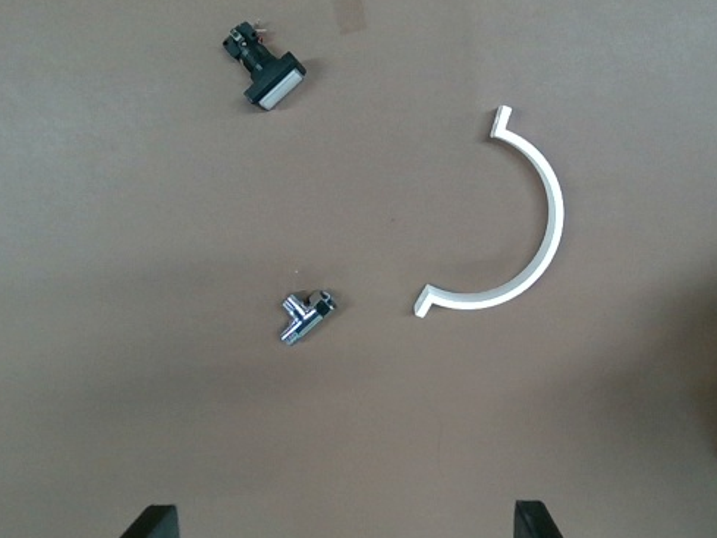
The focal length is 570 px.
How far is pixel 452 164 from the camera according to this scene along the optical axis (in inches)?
19.53

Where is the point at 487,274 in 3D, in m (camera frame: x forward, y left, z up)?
(0.515, -0.118, -0.006)

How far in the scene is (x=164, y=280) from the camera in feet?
1.737

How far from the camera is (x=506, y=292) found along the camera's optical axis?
50.3 cm

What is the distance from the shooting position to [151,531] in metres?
0.133

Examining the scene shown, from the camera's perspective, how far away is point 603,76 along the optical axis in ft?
1.558

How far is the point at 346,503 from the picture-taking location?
571 millimetres

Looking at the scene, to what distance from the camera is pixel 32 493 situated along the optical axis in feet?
1.909

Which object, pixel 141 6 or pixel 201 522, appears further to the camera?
pixel 201 522

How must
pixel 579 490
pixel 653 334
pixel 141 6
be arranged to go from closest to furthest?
pixel 141 6 < pixel 653 334 < pixel 579 490

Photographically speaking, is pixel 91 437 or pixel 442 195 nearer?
pixel 442 195

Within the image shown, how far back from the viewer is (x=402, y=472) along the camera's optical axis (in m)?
0.561

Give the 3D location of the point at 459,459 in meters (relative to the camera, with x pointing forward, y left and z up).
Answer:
(0.556, -0.102, -0.191)

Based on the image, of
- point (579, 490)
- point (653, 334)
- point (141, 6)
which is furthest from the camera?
point (579, 490)

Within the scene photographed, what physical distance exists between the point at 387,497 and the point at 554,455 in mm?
175

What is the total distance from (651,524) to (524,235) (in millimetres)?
341

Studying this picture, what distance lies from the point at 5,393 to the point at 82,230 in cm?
18.7

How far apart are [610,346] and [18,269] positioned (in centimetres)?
55.5

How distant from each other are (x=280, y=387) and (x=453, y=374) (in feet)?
0.547

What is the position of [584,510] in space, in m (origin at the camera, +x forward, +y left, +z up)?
(0.562, -0.234, -0.251)

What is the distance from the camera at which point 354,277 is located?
52.1 cm

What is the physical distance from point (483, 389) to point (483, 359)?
0.099ft

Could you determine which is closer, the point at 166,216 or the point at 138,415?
the point at 166,216
